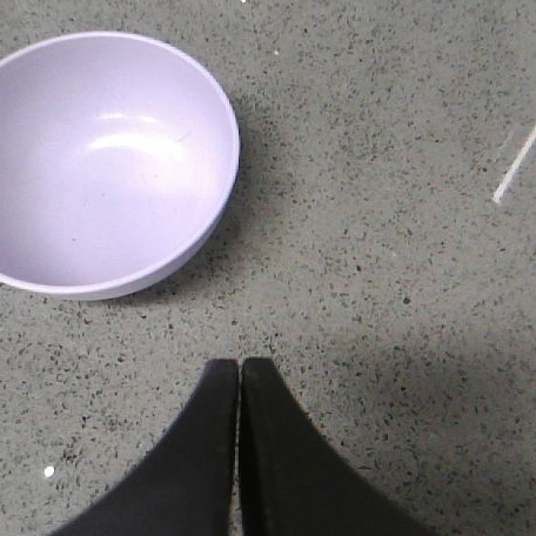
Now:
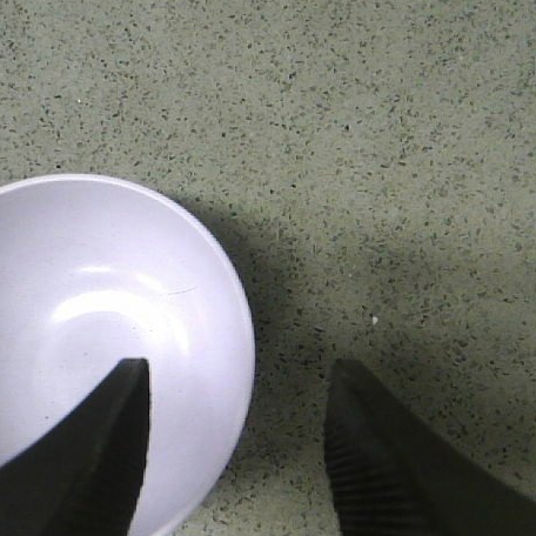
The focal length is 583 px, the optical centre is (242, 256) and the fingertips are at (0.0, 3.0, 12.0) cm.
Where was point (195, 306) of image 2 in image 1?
[198, 151]
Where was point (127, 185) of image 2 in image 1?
[154, 38]
